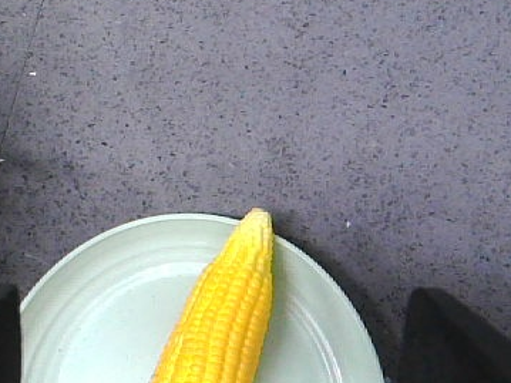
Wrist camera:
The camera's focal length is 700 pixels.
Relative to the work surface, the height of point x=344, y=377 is 1.9 cm.
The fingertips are 26.8 cm off the work surface.
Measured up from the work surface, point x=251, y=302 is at 4.9 cm.
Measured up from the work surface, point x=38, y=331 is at 1.8 cm.
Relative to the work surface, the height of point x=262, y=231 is 4.4 cm.
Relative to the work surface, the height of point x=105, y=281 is 1.6 cm.
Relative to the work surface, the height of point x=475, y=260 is 0.0 cm.
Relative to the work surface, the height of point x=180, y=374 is 5.0 cm.
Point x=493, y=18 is 0.0 cm above the work surface.
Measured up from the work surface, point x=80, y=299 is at 1.5 cm.
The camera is 39.2 cm above the work surface.
